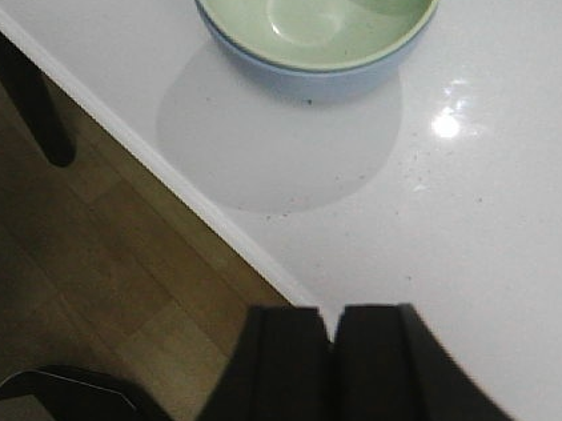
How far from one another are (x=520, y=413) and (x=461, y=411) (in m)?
0.255

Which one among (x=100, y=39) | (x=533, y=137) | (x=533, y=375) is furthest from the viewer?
(x=100, y=39)

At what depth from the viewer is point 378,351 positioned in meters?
0.098

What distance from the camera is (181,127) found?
0.381 m

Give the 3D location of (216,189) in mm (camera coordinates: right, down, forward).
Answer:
(-36, -11, 364)

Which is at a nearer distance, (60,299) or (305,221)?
(305,221)

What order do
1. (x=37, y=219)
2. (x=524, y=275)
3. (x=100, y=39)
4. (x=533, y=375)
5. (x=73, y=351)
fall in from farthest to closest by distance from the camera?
1. (x=37, y=219)
2. (x=73, y=351)
3. (x=100, y=39)
4. (x=524, y=275)
5. (x=533, y=375)

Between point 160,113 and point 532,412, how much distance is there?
253 mm

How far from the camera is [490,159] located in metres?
0.365

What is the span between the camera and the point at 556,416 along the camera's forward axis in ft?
1.011

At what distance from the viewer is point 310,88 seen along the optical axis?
34.1 cm

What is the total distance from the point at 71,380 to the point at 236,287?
0.984 feet

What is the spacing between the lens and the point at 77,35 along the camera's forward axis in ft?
1.349

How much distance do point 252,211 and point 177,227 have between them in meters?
0.860

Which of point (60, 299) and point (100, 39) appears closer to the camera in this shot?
point (100, 39)

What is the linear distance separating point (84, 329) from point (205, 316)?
0.654 ft

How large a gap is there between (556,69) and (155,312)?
87.8cm

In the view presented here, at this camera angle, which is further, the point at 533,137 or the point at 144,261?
the point at 144,261

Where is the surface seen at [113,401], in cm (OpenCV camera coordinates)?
(-24.1, 27.6, 98.7)

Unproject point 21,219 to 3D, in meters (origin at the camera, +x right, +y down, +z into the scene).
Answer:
(-0.464, 0.014, 1.217)

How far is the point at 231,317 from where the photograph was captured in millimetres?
1130

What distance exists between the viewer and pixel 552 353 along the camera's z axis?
320mm

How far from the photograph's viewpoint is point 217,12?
0.355m
